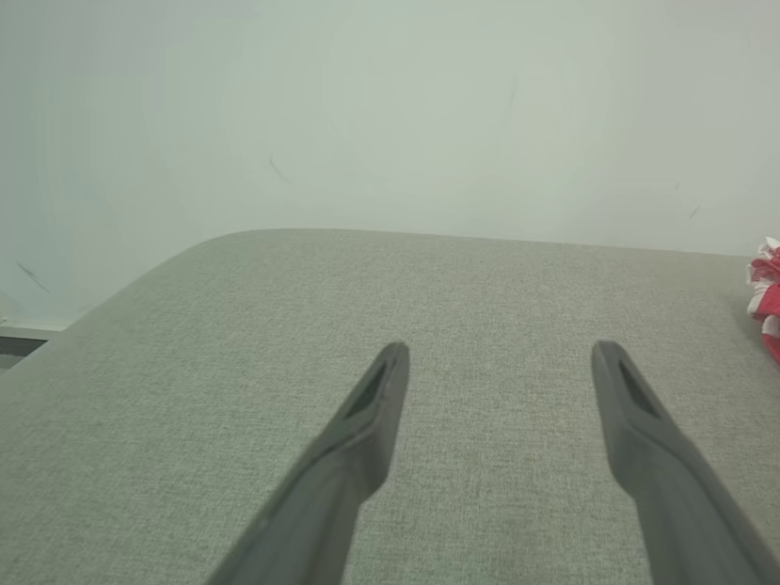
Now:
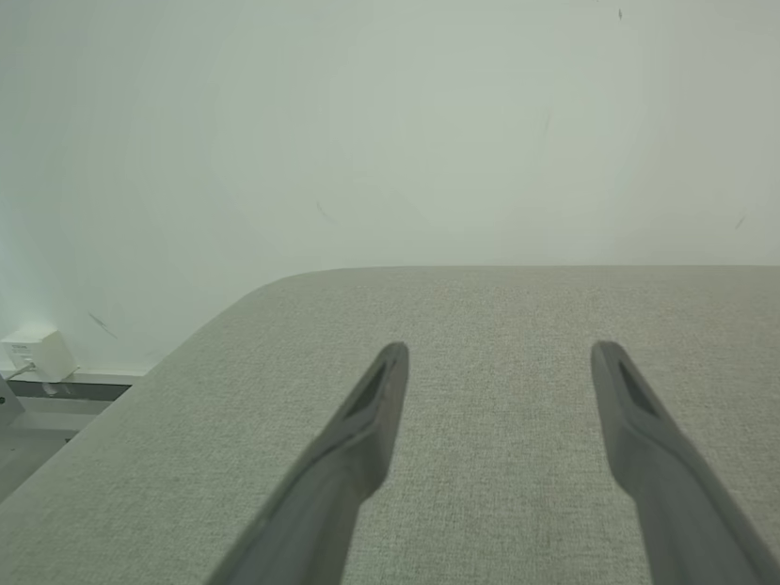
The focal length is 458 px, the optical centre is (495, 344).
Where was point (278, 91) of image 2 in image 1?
[234, 37]
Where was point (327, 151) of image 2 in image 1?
[284, 106]
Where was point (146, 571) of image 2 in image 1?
[60, 512]
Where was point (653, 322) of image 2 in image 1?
[599, 296]
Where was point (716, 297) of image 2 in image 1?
[661, 278]
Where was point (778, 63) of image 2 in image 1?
[739, 59]
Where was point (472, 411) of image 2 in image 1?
[414, 369]
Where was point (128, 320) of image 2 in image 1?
[60, 271]
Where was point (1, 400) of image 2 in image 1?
out of view
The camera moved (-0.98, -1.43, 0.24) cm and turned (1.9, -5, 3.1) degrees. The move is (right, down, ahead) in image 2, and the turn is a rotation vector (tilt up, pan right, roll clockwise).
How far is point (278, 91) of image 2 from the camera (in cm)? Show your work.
In image 1: (234, 37)
Lens distortion: too large to triangulate
Estimated depth ≈ 58.8 cm
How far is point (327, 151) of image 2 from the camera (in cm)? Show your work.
In image 1: (284, 106)
Lens distortion: small
Without the rotation = (284, 106) rotated by (-1.9, 5, -3.1) degrees = (322, 143)
Parallax in y = 143 − 151 = -8 px, too small to triangulate
Estimated depth ≈ 62.1 cm
